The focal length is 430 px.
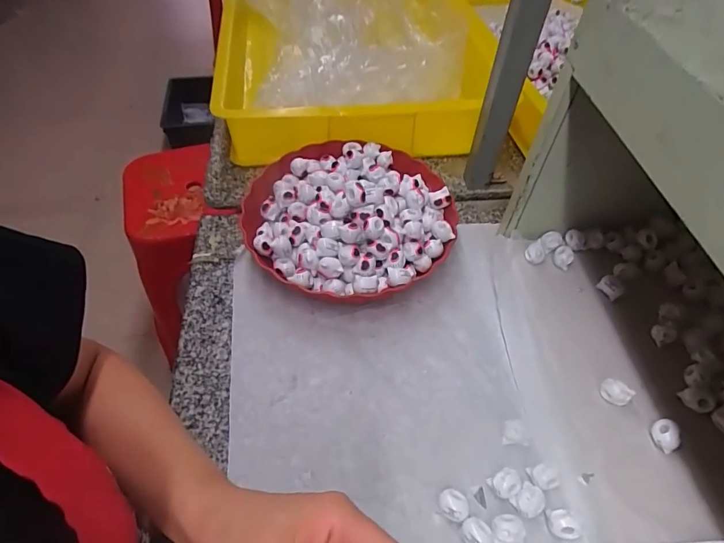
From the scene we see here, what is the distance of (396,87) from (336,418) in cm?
45.9

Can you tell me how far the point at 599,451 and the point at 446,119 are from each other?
0.427 m

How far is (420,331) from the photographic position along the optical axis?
1.540ft

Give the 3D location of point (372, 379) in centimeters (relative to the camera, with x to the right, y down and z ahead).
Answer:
(1.1, 10.8, 43.3)

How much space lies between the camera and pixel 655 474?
0.376 metres

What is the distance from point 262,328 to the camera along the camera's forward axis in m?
0.472

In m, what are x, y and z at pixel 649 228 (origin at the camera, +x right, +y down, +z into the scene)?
(0.337, -0.050, 0.510)

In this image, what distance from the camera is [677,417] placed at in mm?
404

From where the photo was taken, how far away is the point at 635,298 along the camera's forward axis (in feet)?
1.563

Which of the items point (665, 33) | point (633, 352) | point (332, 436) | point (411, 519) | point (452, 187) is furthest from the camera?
point (452, 187)

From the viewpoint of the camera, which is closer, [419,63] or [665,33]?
[665,33]

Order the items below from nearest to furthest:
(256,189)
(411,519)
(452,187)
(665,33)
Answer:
1. (665,33)
2. (411,519)
3. (256,189)
4. (452,187)

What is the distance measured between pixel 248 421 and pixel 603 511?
314 millimetres

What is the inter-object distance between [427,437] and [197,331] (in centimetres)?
26.0

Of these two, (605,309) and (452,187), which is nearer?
(605,309)

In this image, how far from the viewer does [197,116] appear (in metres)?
2.150

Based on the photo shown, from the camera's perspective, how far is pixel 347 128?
0.572 metres

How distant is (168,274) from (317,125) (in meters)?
0.551

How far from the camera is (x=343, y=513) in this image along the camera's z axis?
220 mm

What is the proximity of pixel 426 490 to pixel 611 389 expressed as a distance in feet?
0.637

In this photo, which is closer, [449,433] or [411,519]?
[411,519]

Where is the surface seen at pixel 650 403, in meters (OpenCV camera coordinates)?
(0.274, 0.125, 0.412)

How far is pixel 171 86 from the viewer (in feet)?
7.212
